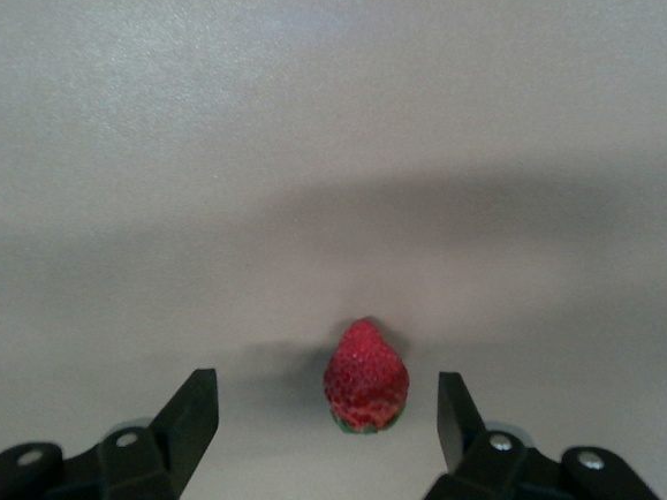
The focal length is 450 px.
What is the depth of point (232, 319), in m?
0.178
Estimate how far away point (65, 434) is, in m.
0.191
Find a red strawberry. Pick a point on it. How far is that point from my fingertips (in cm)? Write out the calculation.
Where the fingertips would meet: pixel (330, 387), depth ≈ 16.4 cm
Red strawberry: pixel (365, 376), depth ≈ 15.7 cm
Forward = object depth − fingertip depth = 15.7 − 16.4 = -0.7 cm
Right of the fingertips ≈ 1.3 cm
Down from the fingertips ≈ -0.7 cm
Distance = √(forward² + right² + down²) = √((-0.7)² + 1.3² + (-0.7)²) = 1.6 cm
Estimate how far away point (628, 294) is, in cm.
17.1
